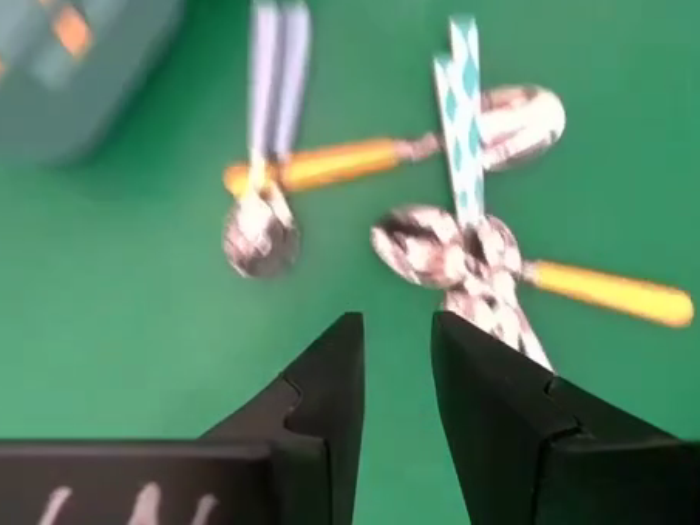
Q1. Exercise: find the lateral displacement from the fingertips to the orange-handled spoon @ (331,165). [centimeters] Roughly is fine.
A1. left: 2

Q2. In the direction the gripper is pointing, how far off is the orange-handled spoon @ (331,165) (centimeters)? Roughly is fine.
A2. 19

